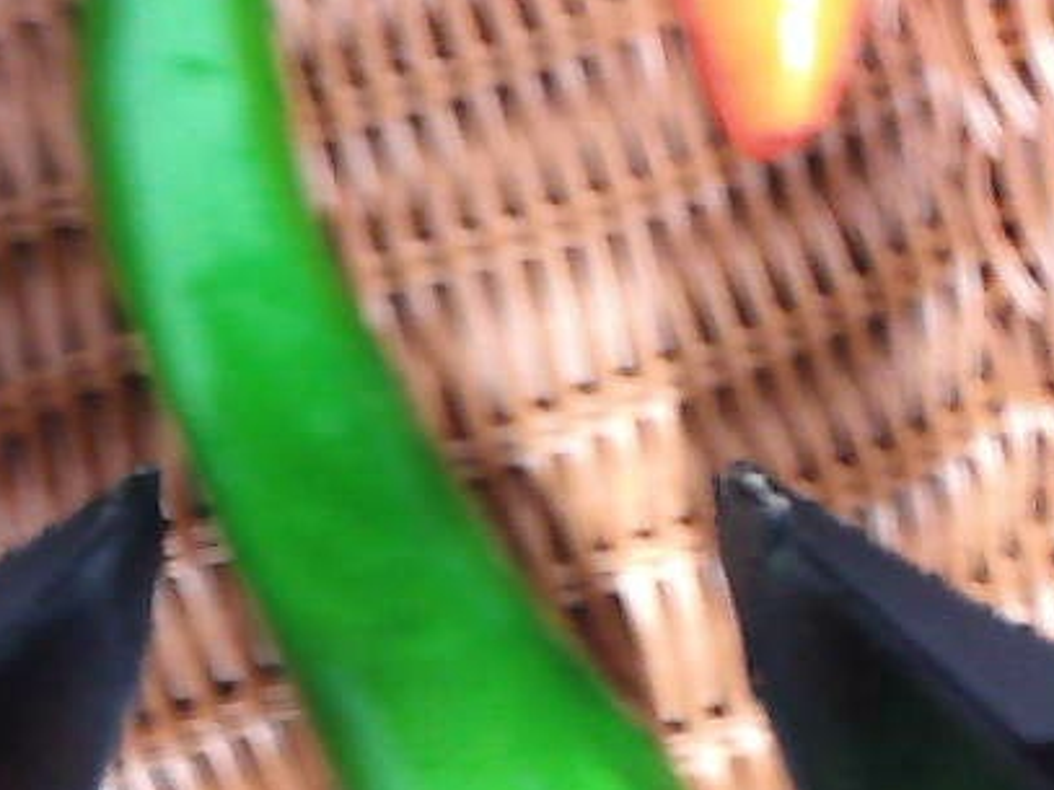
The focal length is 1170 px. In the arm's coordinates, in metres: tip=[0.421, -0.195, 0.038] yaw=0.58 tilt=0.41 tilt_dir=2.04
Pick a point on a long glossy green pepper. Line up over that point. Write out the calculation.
Long glossy green pepper: pixel (278, 420)
Where the gripper would land: (443, 506)
Error right in the image ≈ -0.017 m
Error up in the image ≈ 0.011 m
Image right, in the arm's axes = (cos(yaw), sin(yaw)) = (cos(0.58), sin(0.58)) = (0.836, 0.548)
Image up, in the arm's axes = (-sin(yaw), cos(yaw)) = (-0.548, 0.836)
Move = error right × image right + error up × image up = -0.017 × (0.836, 0.548) + 0.011 × (-0.548, 0.836) = (-0.020, 0.000) m
Target = tip + move = (0.421, -0.195) + (-0.020, 0.000) = (0.401, -0.195) m
Length of the move = √((-0.020)² + 0.000²) = 0.02000 m
Already lined up (within 0.02 m)? 0.02000 ≥ 0.02, so no
